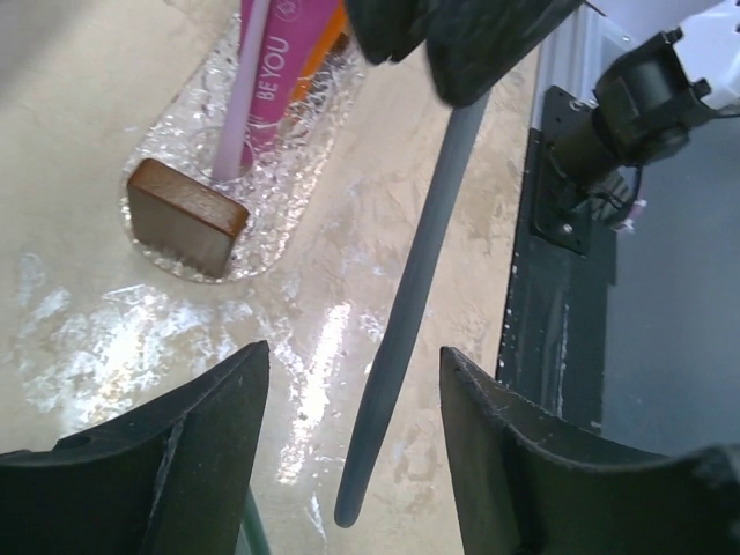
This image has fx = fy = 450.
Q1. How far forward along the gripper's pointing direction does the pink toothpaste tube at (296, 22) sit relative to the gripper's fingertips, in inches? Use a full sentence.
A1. Counting only the direction the gripper points, the pink toothpaste tube at (296, 22) is ahead of the jaw tips by 6.2 in.

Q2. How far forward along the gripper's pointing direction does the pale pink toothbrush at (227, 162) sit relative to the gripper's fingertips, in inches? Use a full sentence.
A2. Counting only the direction the gripper points, the pale pink toothbrush at (227, 162) is ahead of the jaw tips by 5.7 in.

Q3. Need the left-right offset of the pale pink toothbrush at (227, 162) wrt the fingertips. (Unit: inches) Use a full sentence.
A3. To be in line with the pale pink toothbrush at (227, 162), the fingertips should slide 3.1 in to the left.

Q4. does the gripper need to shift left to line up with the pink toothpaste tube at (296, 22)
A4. yes

